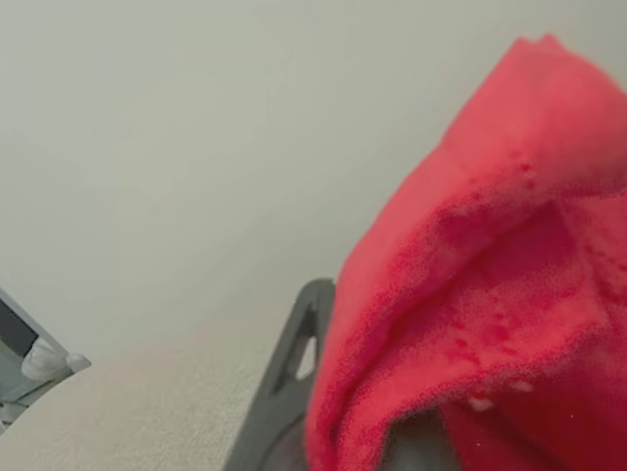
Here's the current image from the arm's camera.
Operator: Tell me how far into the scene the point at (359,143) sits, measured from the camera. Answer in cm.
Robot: Approx. 66.0 cm.
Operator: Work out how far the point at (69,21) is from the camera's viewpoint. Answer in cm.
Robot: Approx. 68.1 cm.
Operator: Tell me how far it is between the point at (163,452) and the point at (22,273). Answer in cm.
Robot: Approx. 71.2 cm.
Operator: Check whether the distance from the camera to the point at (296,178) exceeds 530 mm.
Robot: Yep.
